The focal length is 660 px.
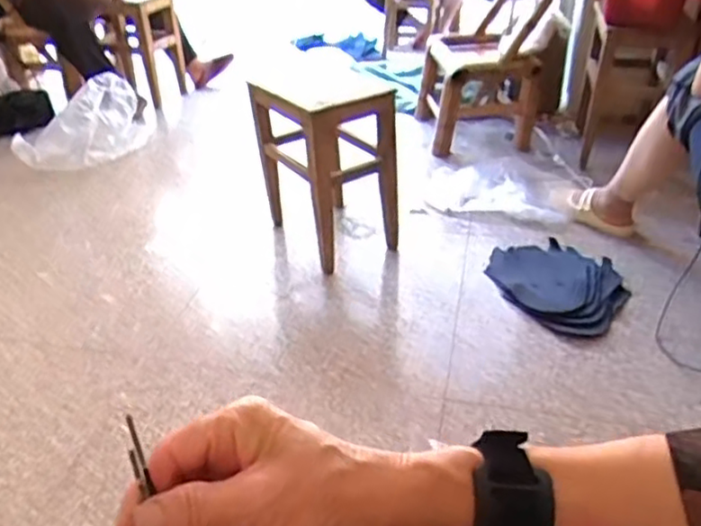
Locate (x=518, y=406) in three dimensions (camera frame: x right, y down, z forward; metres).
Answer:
(0.297, 0.254, 1.181)

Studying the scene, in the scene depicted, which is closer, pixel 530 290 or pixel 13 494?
pixel 13 494

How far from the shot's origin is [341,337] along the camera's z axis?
4.474ft

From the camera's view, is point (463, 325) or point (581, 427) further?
point (463, 325)

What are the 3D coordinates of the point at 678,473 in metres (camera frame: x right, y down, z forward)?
(0.148, 0.095, 0.306)

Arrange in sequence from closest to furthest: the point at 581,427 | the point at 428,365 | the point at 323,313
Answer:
the point at 581,427 < the point at 428,365 < the point at 323,313

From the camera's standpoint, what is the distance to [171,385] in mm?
1235

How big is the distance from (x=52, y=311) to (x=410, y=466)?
1.34m

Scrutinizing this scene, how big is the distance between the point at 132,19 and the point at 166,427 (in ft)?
6.69

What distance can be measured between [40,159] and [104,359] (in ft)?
3.57

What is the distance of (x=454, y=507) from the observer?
0.970ft

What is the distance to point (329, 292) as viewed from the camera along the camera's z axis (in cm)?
151.4

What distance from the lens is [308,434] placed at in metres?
0.30

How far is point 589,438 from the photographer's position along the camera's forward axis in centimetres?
113.7

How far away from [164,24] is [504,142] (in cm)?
144.0

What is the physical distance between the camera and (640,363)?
1.27 metres

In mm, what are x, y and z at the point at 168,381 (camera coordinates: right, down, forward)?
(-348, 227, 1246)

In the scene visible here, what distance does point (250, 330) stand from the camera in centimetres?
139.7

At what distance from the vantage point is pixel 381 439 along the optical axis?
3.695ft

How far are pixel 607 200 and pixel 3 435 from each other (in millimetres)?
1420

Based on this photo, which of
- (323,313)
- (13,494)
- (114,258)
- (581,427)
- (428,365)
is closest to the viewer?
(13,494)

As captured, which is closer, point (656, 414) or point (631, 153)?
point (656, 414)

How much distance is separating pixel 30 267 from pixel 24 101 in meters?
1.07
